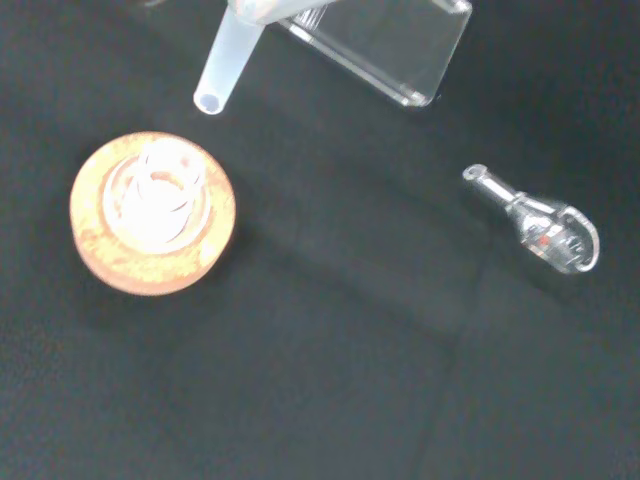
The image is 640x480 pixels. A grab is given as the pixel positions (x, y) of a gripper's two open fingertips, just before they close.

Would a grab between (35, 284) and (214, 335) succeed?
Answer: No

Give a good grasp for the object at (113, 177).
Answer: [[63, 196], [235, 244]]

